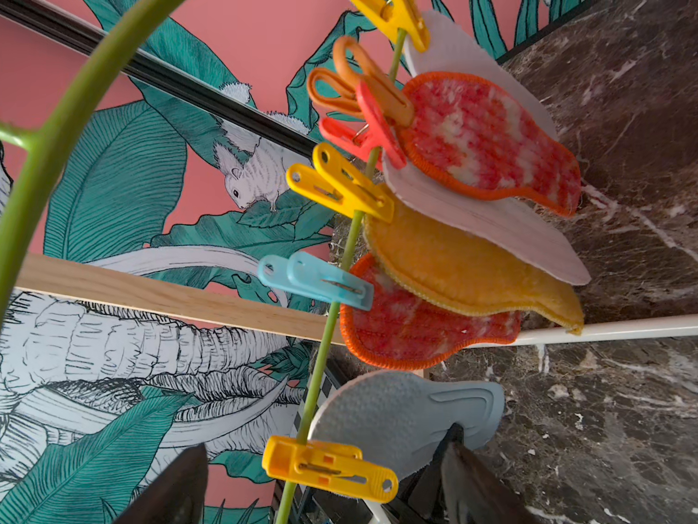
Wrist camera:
[request] Determine whether the gripper is lined up with the yellow peg at column 327, row 466 to a tolerance of 1.3 cm.
[reply] No.
[request] What translation, sideways and vertical only, points the jaws at the fuzzy yellow insole at column 443, row 263? Measure in cm.
[reply] Right by 6.6 cm and up by 2.1 cm.
[request] How much lateral travel brings the tool tip in line with the white bar at column 544, row 338? Measure in cm.
[reply] Right by 20.1 cm.
[request] What distance is the white bar at column 544, row 338 from the camera at? Measure in cm.
[reply] 28.0 cm.
[request] Along the gripper's forward direction, how far do the fingertips have left to the yellow peg at column 327, row 466? Measure in cm.
[reply] 1.8 cm.
[request] From the tips of the fingers, how far forward along the approach axis is the fuzzy yellow insole at column 443, row 263? Measure in cm.
[reply] 9.6 cm.
